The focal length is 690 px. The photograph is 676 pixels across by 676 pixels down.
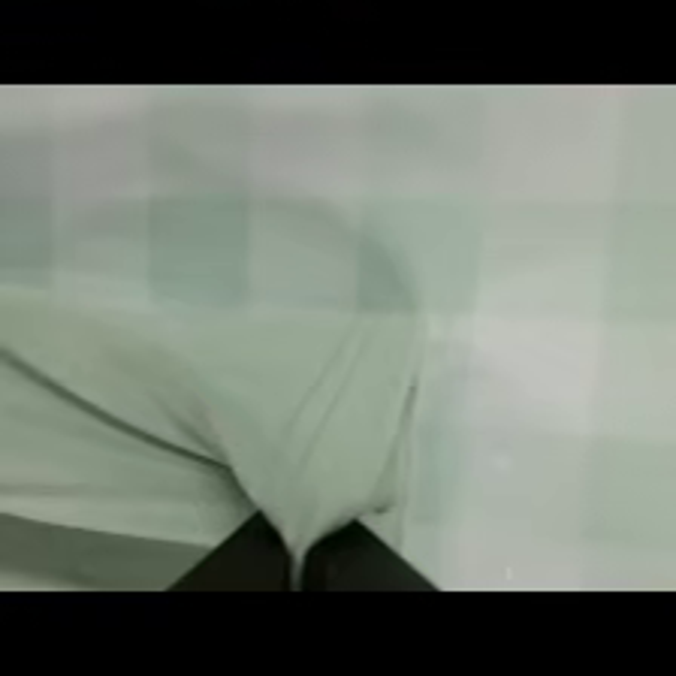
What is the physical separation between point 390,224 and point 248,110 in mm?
67

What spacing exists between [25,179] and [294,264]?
0.376ft

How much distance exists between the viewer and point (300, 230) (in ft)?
0.833

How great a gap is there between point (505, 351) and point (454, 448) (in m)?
0.040

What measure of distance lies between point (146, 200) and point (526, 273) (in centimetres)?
14.3

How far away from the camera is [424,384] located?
0.252 metres

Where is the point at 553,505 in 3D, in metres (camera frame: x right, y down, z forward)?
(0.093, 0.047, 0.249)

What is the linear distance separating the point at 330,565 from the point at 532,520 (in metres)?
0.129

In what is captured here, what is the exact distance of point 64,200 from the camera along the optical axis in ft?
0.897

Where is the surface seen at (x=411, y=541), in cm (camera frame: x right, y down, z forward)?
(4.5, 6.3, 26.2)

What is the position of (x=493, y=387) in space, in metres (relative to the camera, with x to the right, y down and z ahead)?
(0.071, 0.004, 0.247)

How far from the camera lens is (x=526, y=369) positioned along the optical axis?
0.243 metres

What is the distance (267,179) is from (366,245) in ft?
0.145

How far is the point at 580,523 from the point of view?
0.812ft

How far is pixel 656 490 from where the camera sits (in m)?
0.239

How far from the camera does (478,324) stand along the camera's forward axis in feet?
0.801

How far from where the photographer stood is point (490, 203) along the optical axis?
0.236 m

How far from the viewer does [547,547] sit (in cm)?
25.2
